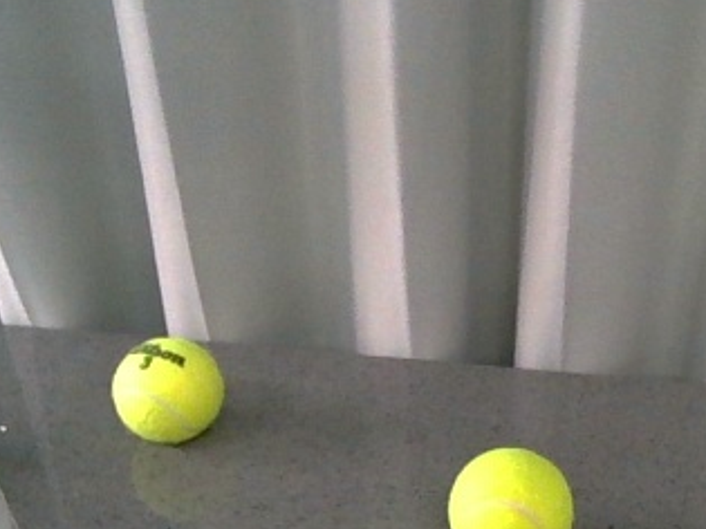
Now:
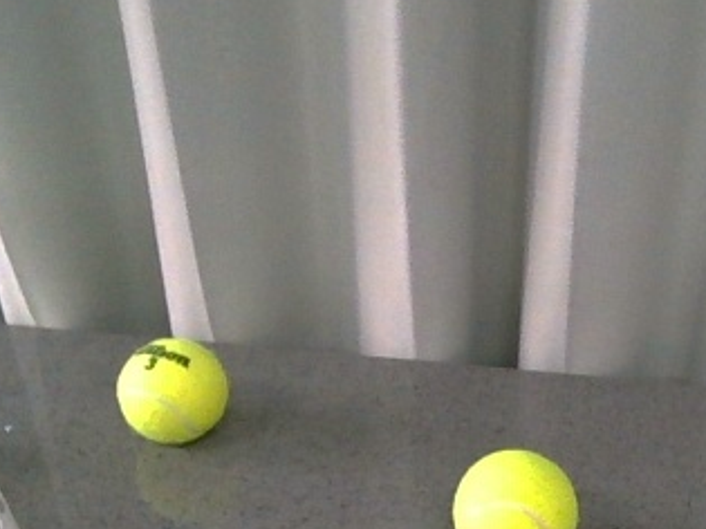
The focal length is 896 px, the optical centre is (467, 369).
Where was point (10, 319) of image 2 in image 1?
[5, 319]
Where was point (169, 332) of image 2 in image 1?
[165, 332]
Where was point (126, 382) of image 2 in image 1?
[121, 381]
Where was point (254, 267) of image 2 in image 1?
[250, 267]
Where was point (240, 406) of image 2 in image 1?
[236, 405]
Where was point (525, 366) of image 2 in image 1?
[521, 364]
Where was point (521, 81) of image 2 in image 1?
[516, 79]
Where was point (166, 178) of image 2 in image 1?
[162, 177]
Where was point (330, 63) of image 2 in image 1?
[325, 62]
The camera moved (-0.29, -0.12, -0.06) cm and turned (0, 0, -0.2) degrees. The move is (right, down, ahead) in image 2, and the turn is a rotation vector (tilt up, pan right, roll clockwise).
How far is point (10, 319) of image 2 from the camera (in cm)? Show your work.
In image 1: (5, 319)
Lens distortion: small
Corrected for the turn = (5, 319) rotated by (0, 0, 0.2) degrees = (5, 317)
Disparity in x = 5 − 10 = -5 px, too small to triangulate
Estimated depth ≈ 72.5 cm
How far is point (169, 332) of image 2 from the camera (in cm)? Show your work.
In image 1: (165, 332)
Lens distortion: small
Corrected for the turn = (165, 332) rotated by (0, 0, 0.2) degrees = (165, 331)
Disparity in x = 165 − 169 = -4 px, too small to triangulate
Estimated depth ≈ 74.0 cm
